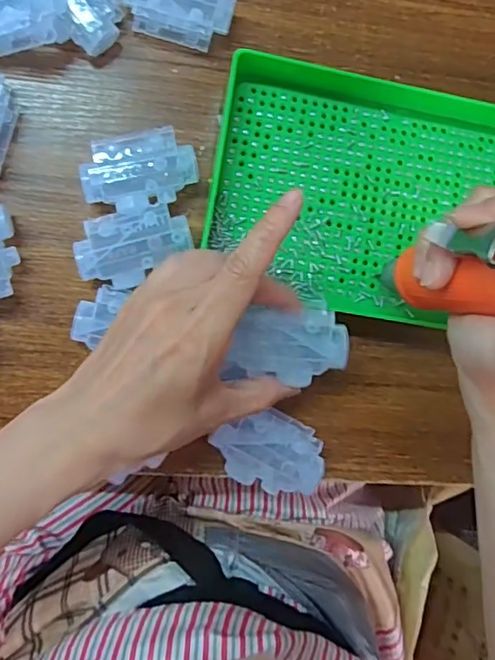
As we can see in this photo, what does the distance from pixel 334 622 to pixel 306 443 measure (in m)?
0.154

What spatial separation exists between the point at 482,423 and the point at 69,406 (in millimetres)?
197

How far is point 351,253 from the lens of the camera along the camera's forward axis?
36.2 cm

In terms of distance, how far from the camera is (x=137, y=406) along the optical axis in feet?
0.870

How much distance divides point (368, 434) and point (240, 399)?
124 millimetres

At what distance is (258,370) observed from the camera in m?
0.322

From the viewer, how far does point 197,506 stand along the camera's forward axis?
47.4 centimetres

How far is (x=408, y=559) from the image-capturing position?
56.6 centimetres

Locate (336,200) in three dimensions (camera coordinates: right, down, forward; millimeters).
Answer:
(58, -86, 356)

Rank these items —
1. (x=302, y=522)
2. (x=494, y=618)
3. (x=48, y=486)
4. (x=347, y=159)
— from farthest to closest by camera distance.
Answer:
(x=302, y=522)
(x=347, y=159)
(x=494, y=618)
(x=48, y=486)

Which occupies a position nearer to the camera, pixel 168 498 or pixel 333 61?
pixel 333 61

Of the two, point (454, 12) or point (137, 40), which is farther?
point (454, 12)

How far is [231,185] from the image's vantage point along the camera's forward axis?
343 mm

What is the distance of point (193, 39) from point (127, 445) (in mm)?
251

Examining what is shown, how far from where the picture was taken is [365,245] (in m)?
0.363

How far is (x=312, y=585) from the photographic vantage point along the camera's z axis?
16.87 inches

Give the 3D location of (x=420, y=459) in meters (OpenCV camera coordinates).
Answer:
(0.115, 0.083, 0.400)

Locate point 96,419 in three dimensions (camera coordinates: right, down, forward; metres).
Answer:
(-0.072, 0.041, 0.268)

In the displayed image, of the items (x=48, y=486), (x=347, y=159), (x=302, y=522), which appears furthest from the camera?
(x=302, y=522)

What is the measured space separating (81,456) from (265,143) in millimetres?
215

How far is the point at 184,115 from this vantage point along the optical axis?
1.127 feet

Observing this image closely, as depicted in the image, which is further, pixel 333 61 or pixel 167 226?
pixel 333 61

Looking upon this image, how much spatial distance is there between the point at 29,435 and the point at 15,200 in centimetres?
14.9
